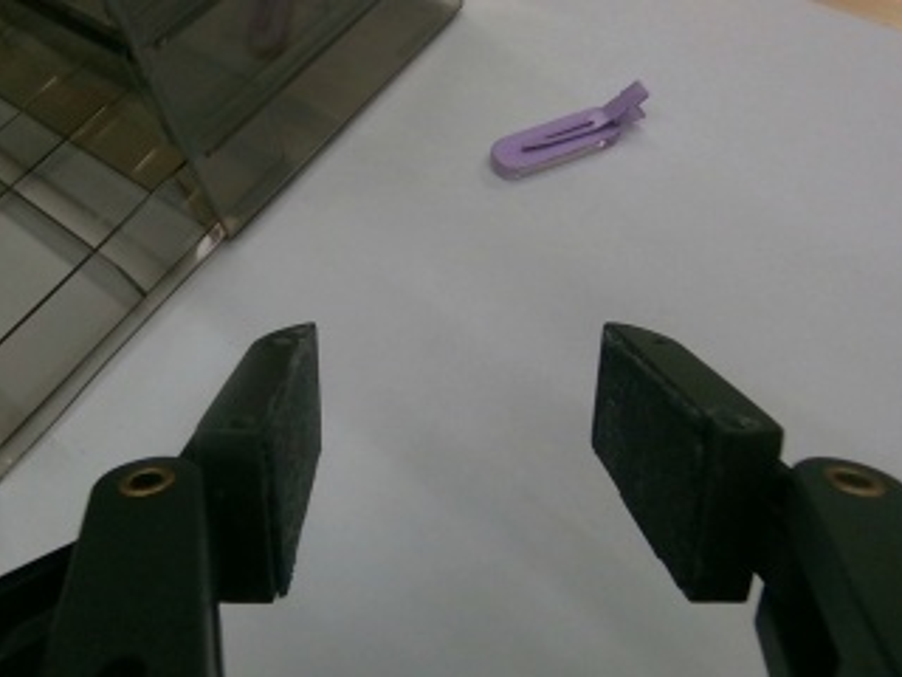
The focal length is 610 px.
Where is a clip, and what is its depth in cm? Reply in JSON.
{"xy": [584, 133], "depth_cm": 20.1}
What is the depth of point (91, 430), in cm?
16.9
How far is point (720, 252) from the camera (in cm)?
18.4
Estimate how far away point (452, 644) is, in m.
0.14
